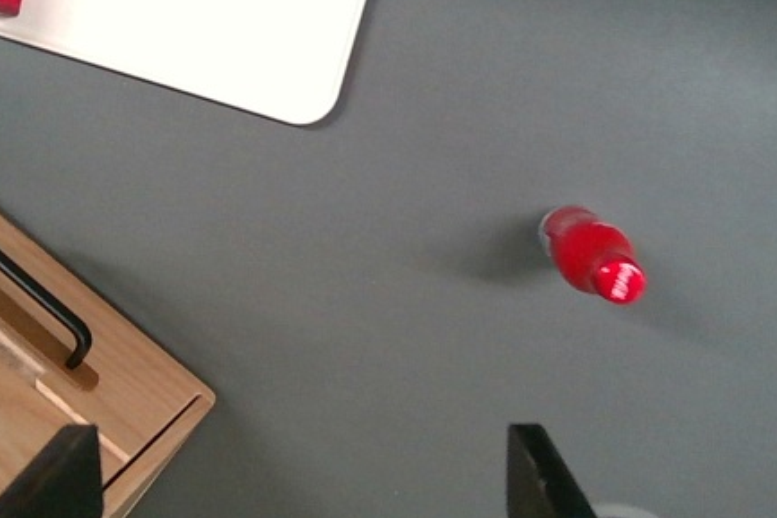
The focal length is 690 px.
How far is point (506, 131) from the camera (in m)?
0.598
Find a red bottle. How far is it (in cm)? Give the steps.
Pixel: (596, 259)
Opposite edges: (567, 282), (619, 230)
Size in the image = √((619 - 567)² + (282 - 230)²) = 74 px
True size ≈ 5.1 cm
Distance = focal length · true size / size in the image = 690 · 5.1 / 74 = 47.6 cm
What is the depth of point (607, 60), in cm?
58.0
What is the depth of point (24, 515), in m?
0.107
